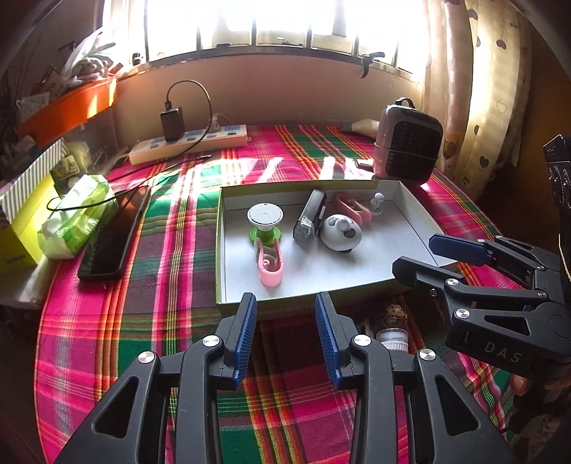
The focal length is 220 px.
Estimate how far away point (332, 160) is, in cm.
37.3
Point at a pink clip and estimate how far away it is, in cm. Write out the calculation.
Pixel: (270, 261)
Edges: (257, 263), (282, 259)
Size in pixels = sqrt((282 - 257)^2 + (263 - 259)^2) = 25 px
Real size ≈ 2.2 cm
Depth = focal length * real size / size in pixels = 220 * 2.2 / 25 = 19.4 cm
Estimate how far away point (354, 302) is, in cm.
17.6
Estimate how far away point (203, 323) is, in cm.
16.2
